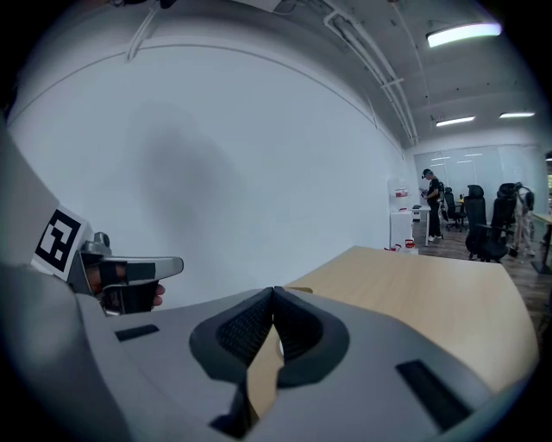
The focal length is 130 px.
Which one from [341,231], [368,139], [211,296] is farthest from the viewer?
[368,139]

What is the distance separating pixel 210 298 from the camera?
425 millimetres

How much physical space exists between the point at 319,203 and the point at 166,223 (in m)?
0.696

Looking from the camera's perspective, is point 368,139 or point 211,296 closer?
point 211,296

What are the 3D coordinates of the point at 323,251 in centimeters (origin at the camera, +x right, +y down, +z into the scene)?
(26.9, 17.6, 71.4)

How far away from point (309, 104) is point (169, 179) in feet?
2.929

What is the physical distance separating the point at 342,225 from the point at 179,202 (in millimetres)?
881

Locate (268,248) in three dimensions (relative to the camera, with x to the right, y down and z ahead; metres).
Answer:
(-0.031, 0.115, 0.544)

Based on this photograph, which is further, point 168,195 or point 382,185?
point 382,185

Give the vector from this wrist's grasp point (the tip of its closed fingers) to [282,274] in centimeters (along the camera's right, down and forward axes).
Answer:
(3.7, 19.9, 47.6)

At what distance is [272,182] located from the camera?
1.786 feet

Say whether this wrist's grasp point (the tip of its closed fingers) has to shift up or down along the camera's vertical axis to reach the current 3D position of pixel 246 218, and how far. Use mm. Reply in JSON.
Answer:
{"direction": "up", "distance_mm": 62}

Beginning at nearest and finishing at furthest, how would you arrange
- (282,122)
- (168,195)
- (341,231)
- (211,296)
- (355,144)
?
(168,195) < (211,296) < (282,122) < (341,231) < (355,144)

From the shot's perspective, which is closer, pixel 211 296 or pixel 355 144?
pixel 211 296

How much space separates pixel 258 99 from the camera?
49.5cm

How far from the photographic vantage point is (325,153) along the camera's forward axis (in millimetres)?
719

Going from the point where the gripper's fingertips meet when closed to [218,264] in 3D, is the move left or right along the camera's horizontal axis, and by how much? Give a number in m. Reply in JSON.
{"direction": "left", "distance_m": 0.204}

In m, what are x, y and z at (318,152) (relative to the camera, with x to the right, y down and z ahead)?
(0.248, -0.400, 0.688)

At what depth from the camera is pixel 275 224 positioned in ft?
1.831

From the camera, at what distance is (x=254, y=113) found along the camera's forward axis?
49.1cm

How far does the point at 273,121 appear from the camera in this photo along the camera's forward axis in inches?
21.27

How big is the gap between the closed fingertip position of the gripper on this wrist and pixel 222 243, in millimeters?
393

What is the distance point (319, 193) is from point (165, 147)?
2.380 feet

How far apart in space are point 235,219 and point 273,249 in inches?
8.28

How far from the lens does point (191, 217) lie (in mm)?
396

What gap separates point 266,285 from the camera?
543mm

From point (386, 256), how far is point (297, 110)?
39.29 inches
